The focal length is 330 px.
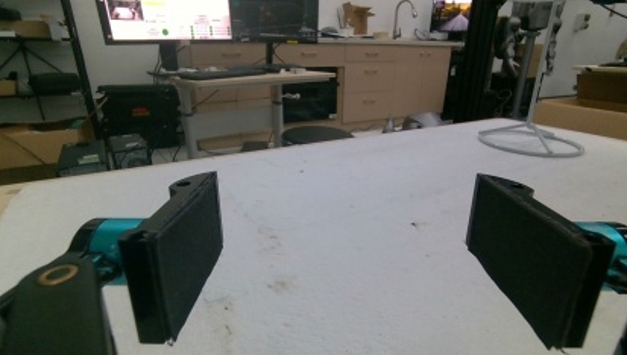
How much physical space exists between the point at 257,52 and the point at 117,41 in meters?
1.221

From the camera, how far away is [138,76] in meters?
2.719

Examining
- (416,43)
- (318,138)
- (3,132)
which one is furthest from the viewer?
(416,43)

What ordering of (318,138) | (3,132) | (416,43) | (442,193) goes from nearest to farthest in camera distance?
1. (442,193)
2. (318,138)
3. (3,132)
4. (416,43)

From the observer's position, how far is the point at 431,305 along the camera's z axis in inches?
7.49

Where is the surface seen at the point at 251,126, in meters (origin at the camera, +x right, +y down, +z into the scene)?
(-0.384, -0.314, 2.031)

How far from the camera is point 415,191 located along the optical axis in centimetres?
33.9

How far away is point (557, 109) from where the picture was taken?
3.005 ft

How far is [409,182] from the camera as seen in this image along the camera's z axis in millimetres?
362

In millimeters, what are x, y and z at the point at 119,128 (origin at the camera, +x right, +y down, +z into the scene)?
(-1346, -342, 2265)

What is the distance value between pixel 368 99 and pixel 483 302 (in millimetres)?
2822

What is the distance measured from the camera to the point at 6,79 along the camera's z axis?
237.8cm

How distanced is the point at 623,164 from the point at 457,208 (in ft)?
0.984

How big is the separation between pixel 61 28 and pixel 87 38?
0.191 meters

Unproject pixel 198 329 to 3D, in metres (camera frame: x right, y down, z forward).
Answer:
(-0.061, 0.080, 0.172)

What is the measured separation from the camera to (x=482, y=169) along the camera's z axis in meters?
0.407

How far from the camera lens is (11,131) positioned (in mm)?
2059

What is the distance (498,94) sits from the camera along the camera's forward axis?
2.598 metres

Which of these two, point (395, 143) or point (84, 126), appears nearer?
point (395, 143)

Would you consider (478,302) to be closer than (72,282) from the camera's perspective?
No

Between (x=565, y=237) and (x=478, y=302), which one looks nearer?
(x=565, y=237)

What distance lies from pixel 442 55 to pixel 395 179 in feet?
10.148

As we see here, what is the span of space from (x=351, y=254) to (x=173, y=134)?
2.435 m
